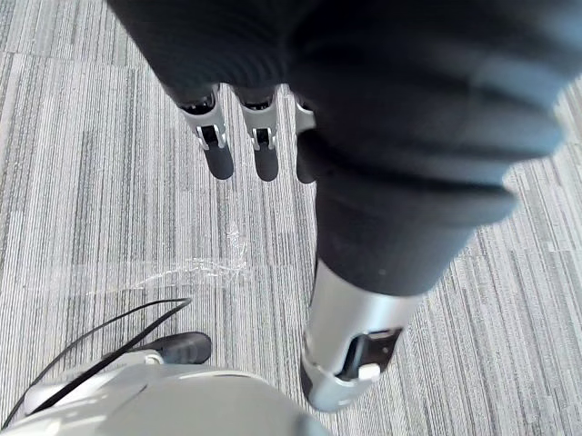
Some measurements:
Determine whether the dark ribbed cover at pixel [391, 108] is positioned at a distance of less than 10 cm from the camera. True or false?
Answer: True
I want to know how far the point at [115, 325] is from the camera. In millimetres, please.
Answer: Roughly 493 mm
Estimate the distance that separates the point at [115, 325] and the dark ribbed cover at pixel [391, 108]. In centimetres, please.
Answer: Roughly 59.9 cm
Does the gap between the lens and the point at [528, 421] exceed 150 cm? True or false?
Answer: False
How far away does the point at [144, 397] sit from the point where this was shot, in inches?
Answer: Roughly 7.1 in
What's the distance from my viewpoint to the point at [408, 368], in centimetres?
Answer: Roughly 67.6 cm
